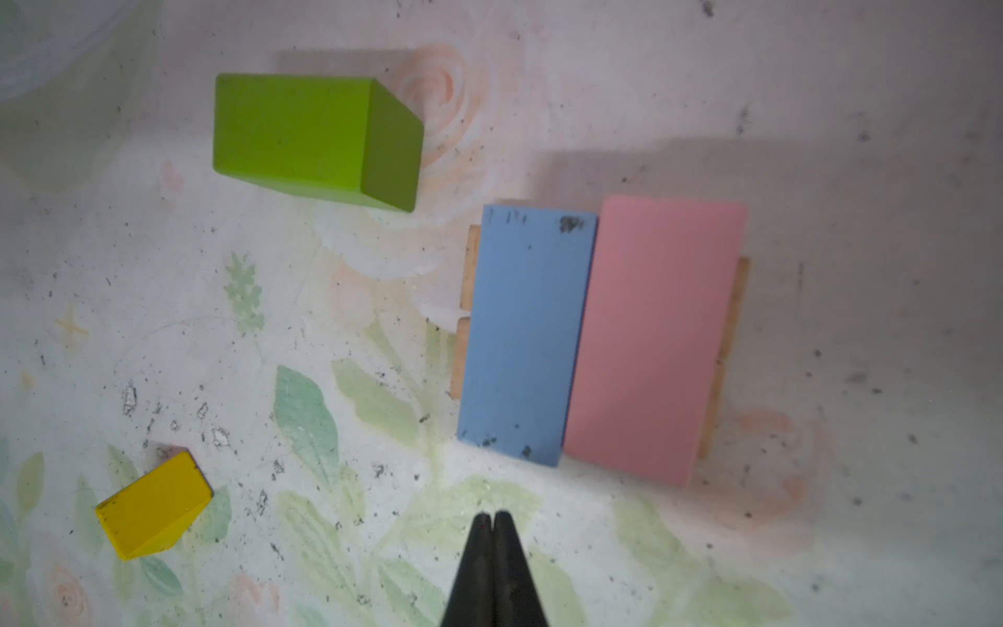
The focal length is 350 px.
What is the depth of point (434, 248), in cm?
12.7
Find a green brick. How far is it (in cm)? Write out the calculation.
Pixel: (304, 137)
Endpoints: (214, 123), (422, 149)
Span in the image = √((422 − 214)² + (149 − 123)²) = 210 px
True span ≈ 6.7 cm
Distance = focal length × true span ÷ span in the image = 350 × 6.7 ÷ 210 = 11.2 cm
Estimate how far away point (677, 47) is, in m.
0.098
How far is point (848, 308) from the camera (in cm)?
9.2
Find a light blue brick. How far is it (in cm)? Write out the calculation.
Pixel: (526, 335)
Endpoints: (508, 455), (542, 209)
Span in the image = √((542 − 508)² + (455 − 209)²) = 248 px
True span ≈ 5.9 cm
Distance = focal length × true span ÷ span in the image = 350 × 5.9 ÷ 248 = 8.3 cm
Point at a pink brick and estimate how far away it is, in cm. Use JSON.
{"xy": [651, 335], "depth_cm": 8.0}
